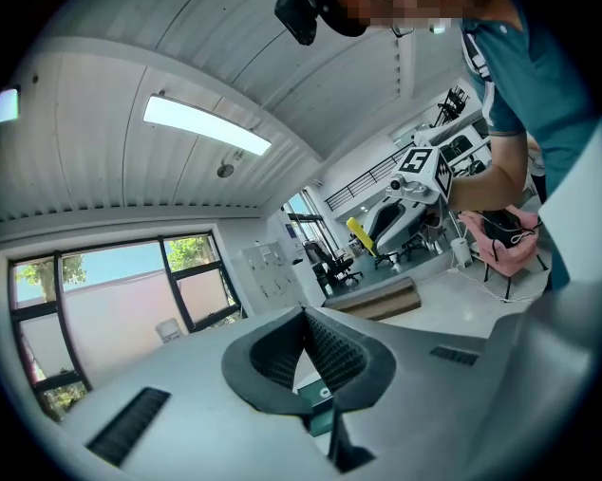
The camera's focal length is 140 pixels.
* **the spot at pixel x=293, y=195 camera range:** 141.8 in
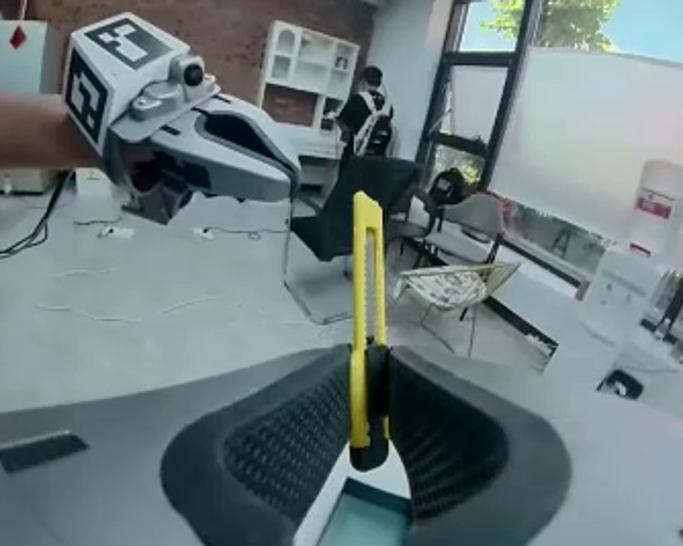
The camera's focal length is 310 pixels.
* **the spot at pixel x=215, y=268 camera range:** 94.4 in
